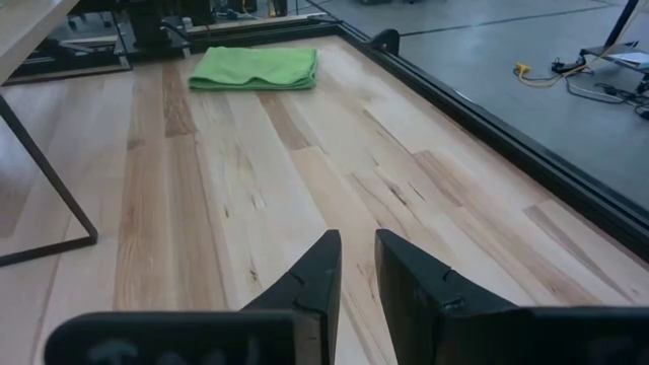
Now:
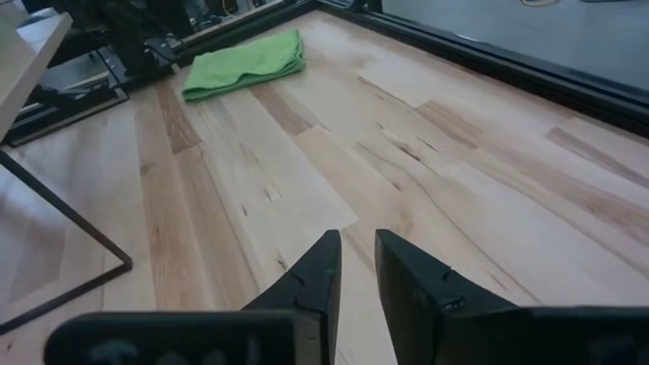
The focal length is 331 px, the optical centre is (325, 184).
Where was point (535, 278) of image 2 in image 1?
hidden
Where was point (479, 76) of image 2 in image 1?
[474, 139]
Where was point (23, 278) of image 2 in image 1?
out of view
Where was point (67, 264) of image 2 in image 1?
[25, 222]
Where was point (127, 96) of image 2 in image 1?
[130, 67]
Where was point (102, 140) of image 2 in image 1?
[94, 103]
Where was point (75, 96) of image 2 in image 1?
[75, 52]
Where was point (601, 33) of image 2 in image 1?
[580, 126]
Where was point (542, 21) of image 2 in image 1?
[532, 100]
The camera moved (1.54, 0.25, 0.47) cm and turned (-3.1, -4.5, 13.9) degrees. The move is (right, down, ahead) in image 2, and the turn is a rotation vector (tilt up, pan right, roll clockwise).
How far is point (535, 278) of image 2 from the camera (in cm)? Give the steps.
In image 1: hidden, so can't triangulate
Depth by eye: about 20.8 cm
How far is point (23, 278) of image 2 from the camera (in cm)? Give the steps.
In image 1: out of view, so can't triangulate
Depth by eye: about 32.0 cm
